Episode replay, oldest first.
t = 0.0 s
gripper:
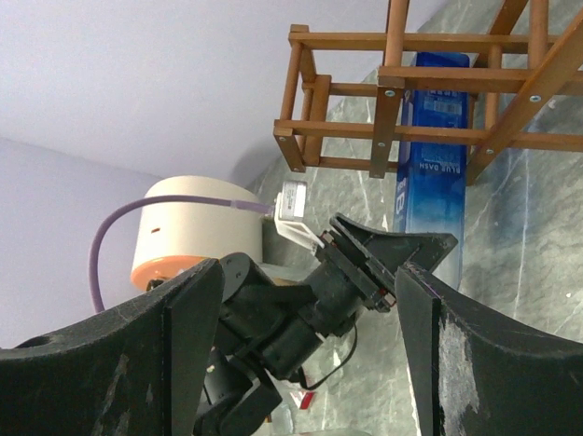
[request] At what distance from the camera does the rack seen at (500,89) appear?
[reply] 297 millimeters, roughly.
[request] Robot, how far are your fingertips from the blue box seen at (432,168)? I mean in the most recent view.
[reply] About 313 millimeters straight-line.
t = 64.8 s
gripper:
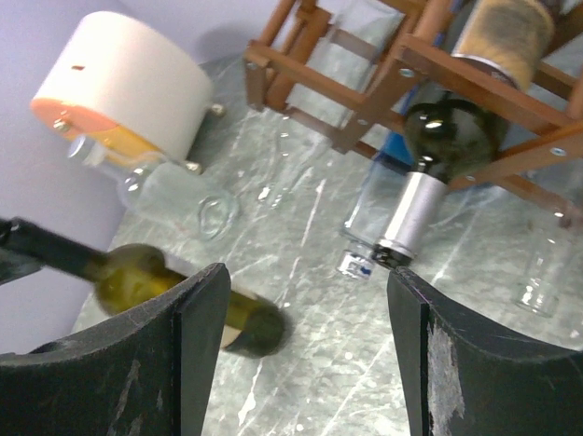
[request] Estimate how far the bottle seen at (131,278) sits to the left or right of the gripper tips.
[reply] 154 millimeters to the left to line up with the bottle seen at (131,278).
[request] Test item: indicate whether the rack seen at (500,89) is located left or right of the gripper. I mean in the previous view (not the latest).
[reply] I'd say right.
